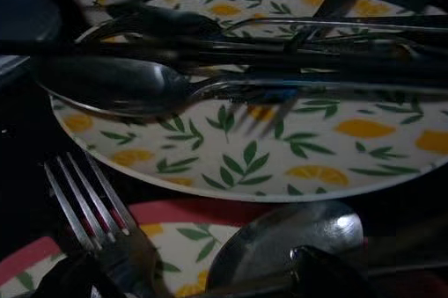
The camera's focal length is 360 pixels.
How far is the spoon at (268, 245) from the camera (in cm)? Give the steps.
Physical span ≈ 5.9 cm
Edge pixels: (210, 266), (356, 214)
Span in the image = sqrt((356 - 210)^2 + (266 - 214)^2) = 155 px
Depth = focal length * physical span / span in the image = 360 * 5.9 / 155 = 13.7 cm
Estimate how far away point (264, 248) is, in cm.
13.5
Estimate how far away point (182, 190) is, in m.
0.120
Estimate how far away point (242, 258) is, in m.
0.134
